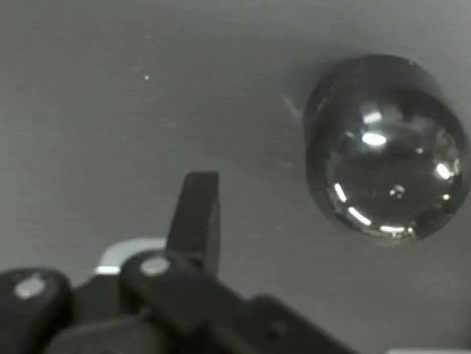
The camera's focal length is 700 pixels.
[request] Determine the physical width of the lid. (Unit: cm) Leave out the unit.
[reply] 5.1
